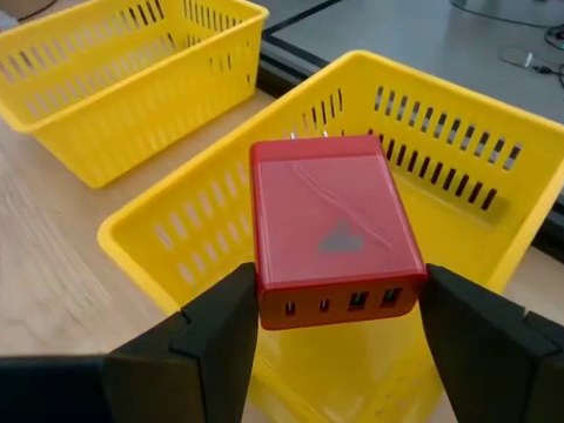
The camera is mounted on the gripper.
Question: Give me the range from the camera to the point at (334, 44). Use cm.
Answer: 205.1 cm

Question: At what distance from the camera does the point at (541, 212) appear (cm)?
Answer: 12.6 cm

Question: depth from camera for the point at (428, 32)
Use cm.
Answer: 207.1 cm

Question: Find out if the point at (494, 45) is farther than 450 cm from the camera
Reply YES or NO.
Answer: NO

